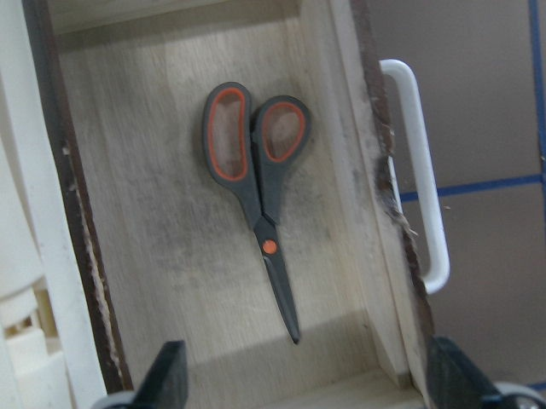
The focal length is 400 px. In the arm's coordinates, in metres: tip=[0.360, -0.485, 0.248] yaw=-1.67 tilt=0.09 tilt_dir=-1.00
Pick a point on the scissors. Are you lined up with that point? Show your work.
Scissors: pixel (262, 148)
Spot straight below the gripper: (279, 274)
Error right in the image ~ -0.011 m
Error up in the image ~ 0.092 m
Image right, in the arm's axes = (cos(yaw), sin(yaw)) = (cos(-1.67), sin(-1.67)) = (-0.099, -0.995)
Image up, in the arm's axes = (-sin(yaw), cos(yaw)) = (0.995, -0.099)
Move = error right * image right + error up * image up = -0.011 * (-0.099, -0.995) + 0.092 * (0.995, -0.099) = (0.093, 0.002) m
Target = tip + move = (0.360, -0.485) + (0.093, 0.002) = (0.453, -0.483) m
Length of the move = sqrt(0.093**2 + 0.002**2) = 0.093 m
Lined up (within 0.02 m)? 0.093 >= 0.02, so no
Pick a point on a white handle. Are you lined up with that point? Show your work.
White handle: pixel (395, 68)
Spot straight below the gripper: (279, 274)
Error right in the image ~ 0.076 m
Error up in the image ~ 0.140 m
Image right, in the arm's axes = (cos(yaw), sin(yaw)) = (cos(-1.67), sin(-1.67)) = (-0.099, -0.995)
Image up, in the arm's axes = (-sin(yaw), cos(yaw)) = (0.995, -0.099)
Move = error right * image right + error up * image up = 0.076 * (-0.099, -0.995) + 0.140 * (0.995, -0.099) = (0.132, -0.089) m
Target = tip + move = (0.360, -0.485) + (0.132, -0.089) = (0.492, -0.574) m
Length of the move = sqrt(0.132**2 + (-0.089)**2) = 0.159 m
Lined up (within 0.02 m)? 0.159 >= 0.02, so no
